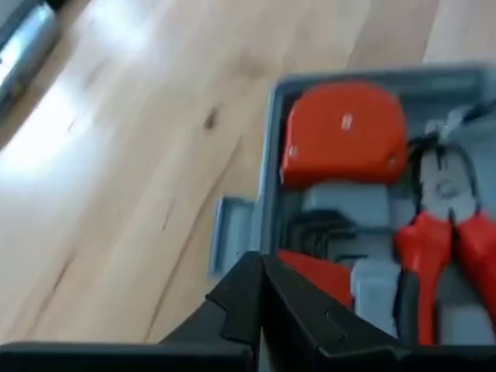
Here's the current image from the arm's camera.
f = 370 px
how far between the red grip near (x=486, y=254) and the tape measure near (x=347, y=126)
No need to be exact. 8cm
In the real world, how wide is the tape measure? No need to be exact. 6cm
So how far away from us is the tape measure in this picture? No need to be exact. 18cm
